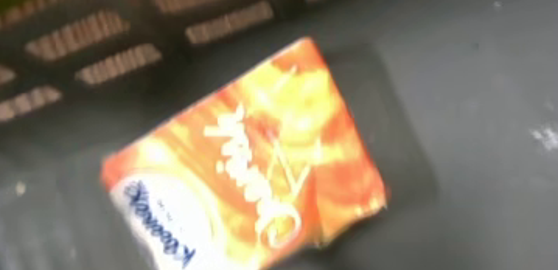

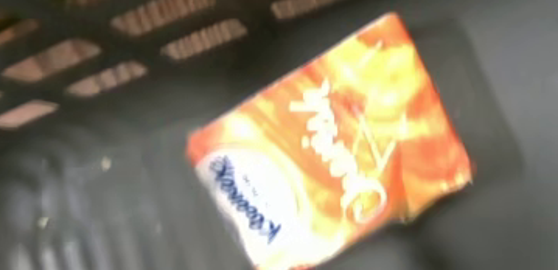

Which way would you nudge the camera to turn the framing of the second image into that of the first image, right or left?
right
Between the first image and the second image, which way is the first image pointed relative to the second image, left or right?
right
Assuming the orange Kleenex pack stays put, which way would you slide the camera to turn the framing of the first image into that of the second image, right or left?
left
